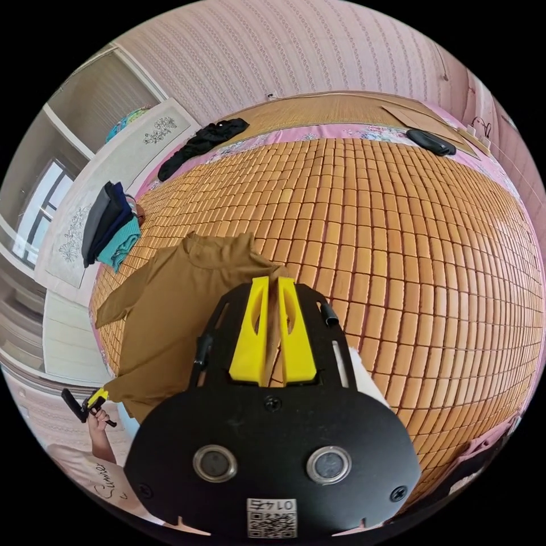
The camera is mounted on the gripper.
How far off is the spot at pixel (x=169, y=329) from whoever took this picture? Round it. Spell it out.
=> Ten inches.
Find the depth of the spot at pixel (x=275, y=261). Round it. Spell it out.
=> Nine inches.
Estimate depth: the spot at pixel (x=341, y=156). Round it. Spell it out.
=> Eleven inches.
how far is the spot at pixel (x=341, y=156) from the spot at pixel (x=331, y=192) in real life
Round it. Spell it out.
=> Five inches.
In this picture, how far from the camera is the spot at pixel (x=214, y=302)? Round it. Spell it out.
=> Ten inches.
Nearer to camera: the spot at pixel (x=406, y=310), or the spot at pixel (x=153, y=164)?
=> The spot at pixel (x=406, y=310).
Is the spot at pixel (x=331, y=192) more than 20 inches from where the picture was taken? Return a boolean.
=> False
